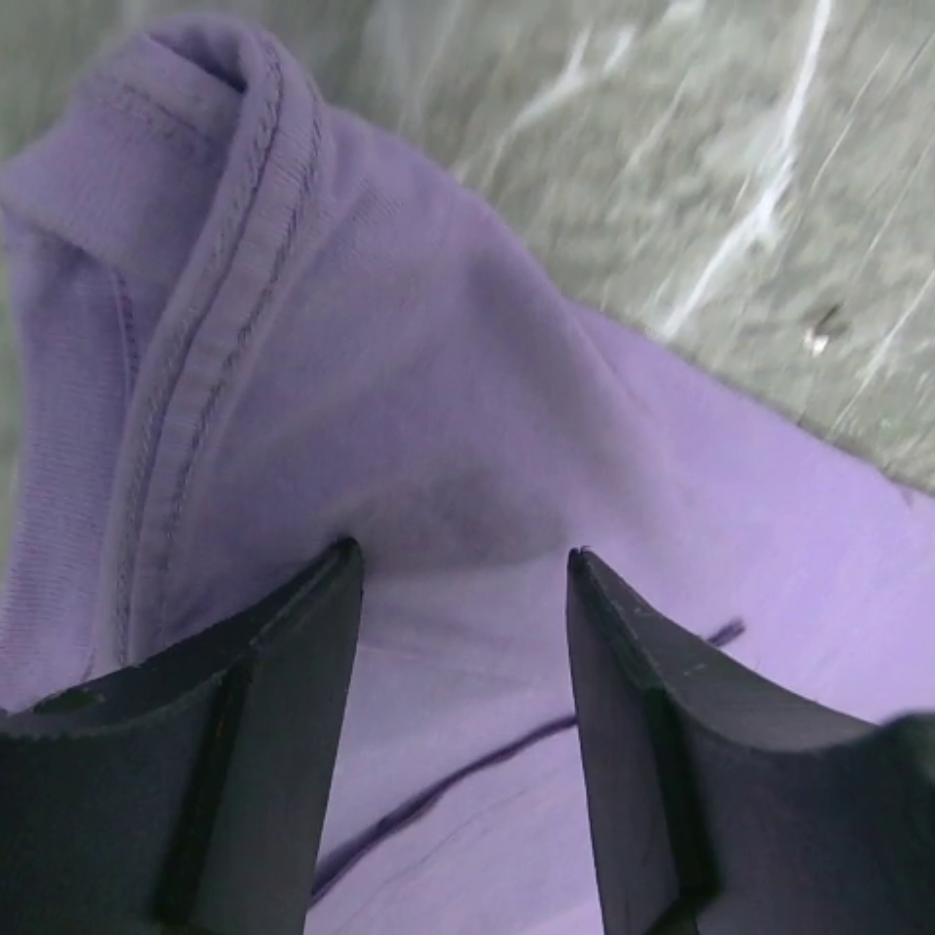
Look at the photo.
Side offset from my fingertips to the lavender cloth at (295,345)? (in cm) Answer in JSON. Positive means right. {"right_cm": -2.5}
